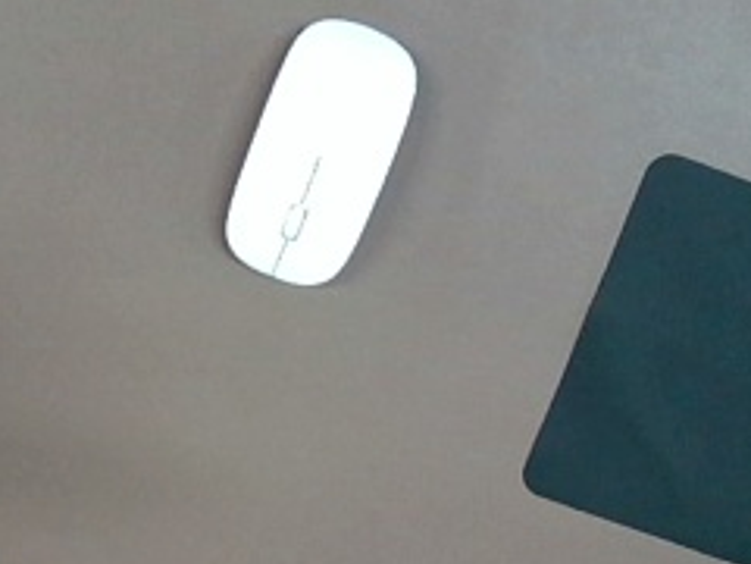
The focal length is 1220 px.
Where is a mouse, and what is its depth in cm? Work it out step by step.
Location: (336, 111)
Opposite edges: (271, 277), (370, 30)
Span in pixels = √((370 - 271)² + (277 - 30)²) = 266 px
Real span ≈ 11.2 cm
Depth = focal length × real span / span in pixels = 1220 × 11.2 / 266 = 51.4 cm
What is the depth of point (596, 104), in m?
0.520
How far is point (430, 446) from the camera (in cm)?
55.2
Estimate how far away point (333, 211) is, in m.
0.522
